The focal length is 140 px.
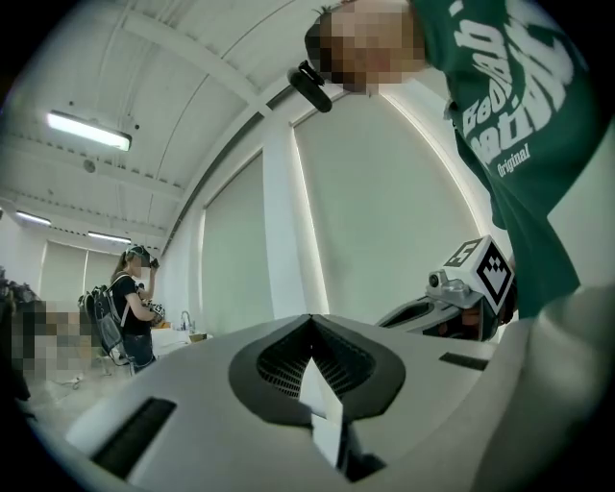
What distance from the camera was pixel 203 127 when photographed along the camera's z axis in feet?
3.478

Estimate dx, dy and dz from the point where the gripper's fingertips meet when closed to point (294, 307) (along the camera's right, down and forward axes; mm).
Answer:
(-70, 221, 506)

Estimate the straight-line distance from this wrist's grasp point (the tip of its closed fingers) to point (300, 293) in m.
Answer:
0.529

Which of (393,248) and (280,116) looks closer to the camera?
(393,248)

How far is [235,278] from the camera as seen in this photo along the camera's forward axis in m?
1.153

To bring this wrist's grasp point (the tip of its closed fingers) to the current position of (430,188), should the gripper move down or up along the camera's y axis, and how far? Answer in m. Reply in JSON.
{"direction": "up", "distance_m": 0.323}

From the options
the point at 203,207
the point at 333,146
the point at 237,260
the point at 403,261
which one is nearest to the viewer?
the point at 403,261

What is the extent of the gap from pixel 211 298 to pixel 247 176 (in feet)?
4.434

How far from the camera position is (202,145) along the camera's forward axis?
124.6 centimetres

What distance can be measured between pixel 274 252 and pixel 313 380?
63.4cm

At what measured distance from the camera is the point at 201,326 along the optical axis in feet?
4.581

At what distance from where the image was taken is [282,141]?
2.946 ft

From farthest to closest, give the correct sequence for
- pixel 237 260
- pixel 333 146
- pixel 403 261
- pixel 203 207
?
pixel 203 207
pixel 237 260
pixel 333 146
pixel 403 261

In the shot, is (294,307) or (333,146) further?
(333,146)

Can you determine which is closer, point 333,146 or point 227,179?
point 333,146

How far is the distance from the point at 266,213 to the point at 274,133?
75.1 centimetres

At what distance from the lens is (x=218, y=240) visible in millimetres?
1426

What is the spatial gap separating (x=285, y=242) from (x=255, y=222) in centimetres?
55.6

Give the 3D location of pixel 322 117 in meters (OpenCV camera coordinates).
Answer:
(0.113, -1.057, 0.951)

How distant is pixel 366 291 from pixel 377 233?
27.2 centimetres

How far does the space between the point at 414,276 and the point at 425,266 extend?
0.061m

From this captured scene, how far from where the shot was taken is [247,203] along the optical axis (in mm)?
1235

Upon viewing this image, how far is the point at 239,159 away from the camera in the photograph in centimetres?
131.3

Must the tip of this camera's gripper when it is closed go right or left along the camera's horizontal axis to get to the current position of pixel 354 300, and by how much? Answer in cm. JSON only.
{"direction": "right", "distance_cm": 20.7}

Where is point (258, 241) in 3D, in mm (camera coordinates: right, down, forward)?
(-373, -38, 1057)

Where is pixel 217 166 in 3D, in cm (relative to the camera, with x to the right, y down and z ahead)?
(-109.2, -96.4, 144.7)

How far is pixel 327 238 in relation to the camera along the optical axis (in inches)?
30.28
